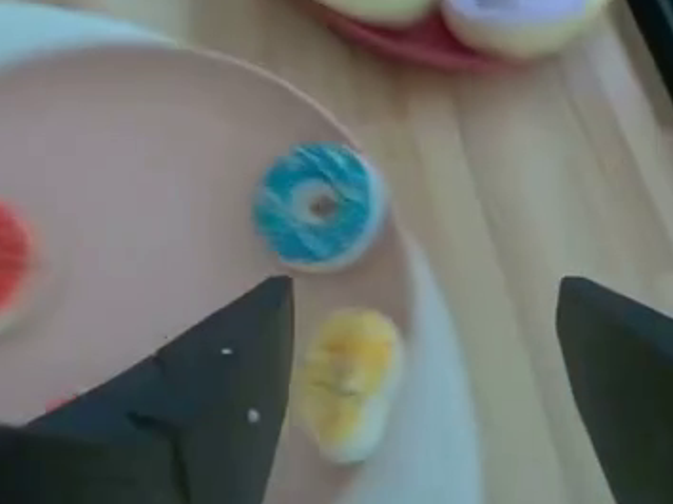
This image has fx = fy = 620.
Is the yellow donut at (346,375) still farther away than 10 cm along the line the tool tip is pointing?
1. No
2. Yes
1
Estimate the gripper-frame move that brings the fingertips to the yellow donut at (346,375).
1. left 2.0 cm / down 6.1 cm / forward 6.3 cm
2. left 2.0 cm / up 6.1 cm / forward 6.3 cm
1
